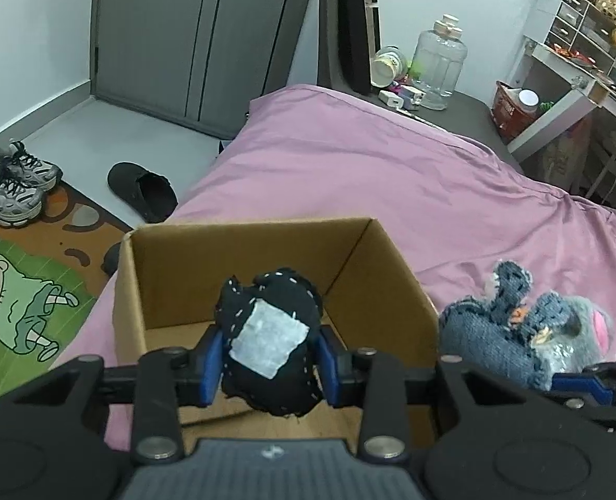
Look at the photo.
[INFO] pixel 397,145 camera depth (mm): 527
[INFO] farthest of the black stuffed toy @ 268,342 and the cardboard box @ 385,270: cardboard box
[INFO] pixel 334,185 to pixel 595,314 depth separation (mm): 143
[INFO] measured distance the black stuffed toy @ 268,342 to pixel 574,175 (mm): 1120
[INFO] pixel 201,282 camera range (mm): 232
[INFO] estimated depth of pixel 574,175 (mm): 904
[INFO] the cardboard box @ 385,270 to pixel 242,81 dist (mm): 1125
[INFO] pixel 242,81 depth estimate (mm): 1181
